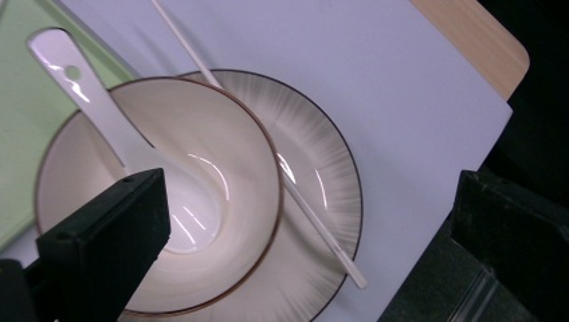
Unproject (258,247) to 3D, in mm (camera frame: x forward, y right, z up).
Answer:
(151, -13, -44)

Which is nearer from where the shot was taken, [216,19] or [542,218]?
[542,218]

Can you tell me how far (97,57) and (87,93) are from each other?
98 mm

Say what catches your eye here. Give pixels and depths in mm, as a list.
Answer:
- chopstick (325, 231): 200 mm
- white spoon (114, 126): 146 mm

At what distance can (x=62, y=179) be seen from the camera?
5.58 inches

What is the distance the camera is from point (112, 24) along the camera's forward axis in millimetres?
224

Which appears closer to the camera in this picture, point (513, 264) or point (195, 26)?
point (513, 264)

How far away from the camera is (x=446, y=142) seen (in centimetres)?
26.0

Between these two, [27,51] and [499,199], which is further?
[27,51]

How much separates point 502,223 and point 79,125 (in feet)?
0.567

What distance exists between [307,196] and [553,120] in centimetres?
65.0

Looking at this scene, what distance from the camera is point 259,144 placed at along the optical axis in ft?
0.520

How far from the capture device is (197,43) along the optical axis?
23.4 centimetres

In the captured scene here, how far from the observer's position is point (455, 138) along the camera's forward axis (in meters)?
0.263

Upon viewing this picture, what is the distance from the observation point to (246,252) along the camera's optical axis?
0.161 m

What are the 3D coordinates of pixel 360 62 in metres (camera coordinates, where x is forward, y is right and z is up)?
(0.259, 0.069, 0.089)

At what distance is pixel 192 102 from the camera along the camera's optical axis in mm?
165

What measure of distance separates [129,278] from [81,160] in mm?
105
